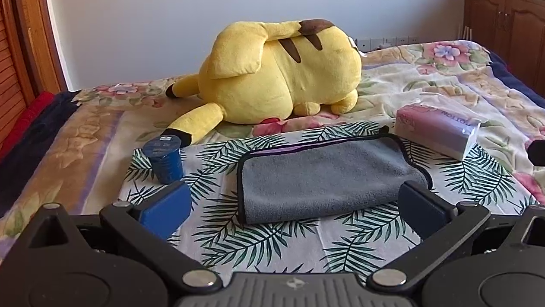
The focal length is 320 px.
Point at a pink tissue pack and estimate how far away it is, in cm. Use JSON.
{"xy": [436, 130], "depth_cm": 52.7}
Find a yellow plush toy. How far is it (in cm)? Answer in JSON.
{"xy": [281, 78], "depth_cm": 68.4}
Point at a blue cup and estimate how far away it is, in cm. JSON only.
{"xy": [164, 158], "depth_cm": 46.5}
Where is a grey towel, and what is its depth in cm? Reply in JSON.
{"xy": [324, 177], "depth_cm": 48.4}
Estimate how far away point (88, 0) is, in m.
1.366
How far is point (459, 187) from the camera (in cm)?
44.8
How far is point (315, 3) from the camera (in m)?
1.598
